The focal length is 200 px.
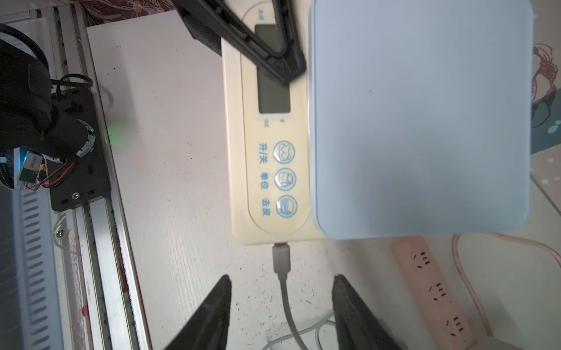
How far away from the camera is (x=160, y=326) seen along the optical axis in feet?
0.862

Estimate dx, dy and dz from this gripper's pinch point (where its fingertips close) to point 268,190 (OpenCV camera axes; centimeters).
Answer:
(-0.8, -4.1, 1.9)

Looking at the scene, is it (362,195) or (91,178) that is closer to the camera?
(362,195)

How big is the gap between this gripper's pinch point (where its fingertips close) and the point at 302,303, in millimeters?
231

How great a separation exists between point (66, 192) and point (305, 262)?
0.369 m

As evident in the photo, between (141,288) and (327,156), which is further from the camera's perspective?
(141,288)

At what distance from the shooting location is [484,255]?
335mm

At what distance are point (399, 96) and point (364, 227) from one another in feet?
0.212

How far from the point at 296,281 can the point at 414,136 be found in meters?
0.261

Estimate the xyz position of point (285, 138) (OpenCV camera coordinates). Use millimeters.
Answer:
(2, -19, 115)

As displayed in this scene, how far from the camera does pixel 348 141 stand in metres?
0.102

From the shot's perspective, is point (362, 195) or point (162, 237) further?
point (162, 237)

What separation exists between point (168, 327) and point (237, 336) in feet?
0.304

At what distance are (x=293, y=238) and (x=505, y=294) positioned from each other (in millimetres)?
436

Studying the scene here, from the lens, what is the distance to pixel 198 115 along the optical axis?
36.3 centimetres

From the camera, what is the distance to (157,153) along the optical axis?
1.097 feet

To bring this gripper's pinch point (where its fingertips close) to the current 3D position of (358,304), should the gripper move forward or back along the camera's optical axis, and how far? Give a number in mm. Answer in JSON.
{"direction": "back", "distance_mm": 22}

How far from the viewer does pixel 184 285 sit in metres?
0.279

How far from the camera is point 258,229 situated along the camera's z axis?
0.114 meters

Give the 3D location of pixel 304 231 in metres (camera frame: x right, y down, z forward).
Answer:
(0.013, 0.032, 0.113)

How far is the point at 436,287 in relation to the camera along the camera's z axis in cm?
28.4

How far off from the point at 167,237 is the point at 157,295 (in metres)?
0.072

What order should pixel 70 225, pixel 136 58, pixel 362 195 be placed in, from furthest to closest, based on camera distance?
pixel 136 58 > pixel 70 225 > pixel 362 195

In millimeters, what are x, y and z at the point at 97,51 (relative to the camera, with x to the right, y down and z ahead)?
(-360, -222, 383)

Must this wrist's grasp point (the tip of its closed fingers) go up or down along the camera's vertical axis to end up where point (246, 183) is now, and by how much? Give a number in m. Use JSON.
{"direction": "up", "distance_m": 0.045}

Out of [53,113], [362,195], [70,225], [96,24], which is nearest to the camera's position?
[362,195]

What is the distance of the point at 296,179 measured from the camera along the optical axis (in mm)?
114
